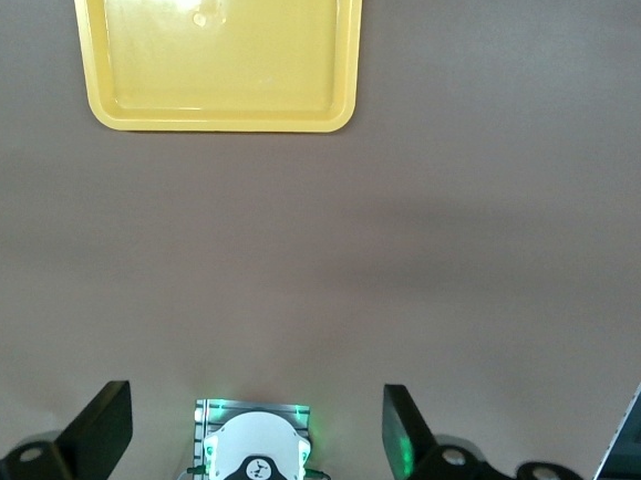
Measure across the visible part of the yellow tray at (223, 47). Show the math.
True span ≈ 33.4 cm
Edges: (81, 50), (358, 50)
Apparent span = 358 - 81 = 277 px
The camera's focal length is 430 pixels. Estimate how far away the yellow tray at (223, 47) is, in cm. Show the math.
Depth = focal length × true span / apparent span = 430 × 33.4 / 277 = 51.8 cm
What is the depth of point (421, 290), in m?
0.661
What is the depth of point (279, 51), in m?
0.542
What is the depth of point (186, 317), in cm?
66.7
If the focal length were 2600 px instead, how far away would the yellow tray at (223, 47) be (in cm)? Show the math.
Depth = focal length × true span / apparent span = 2600 × 33.4 / 277 = 313.5 cm
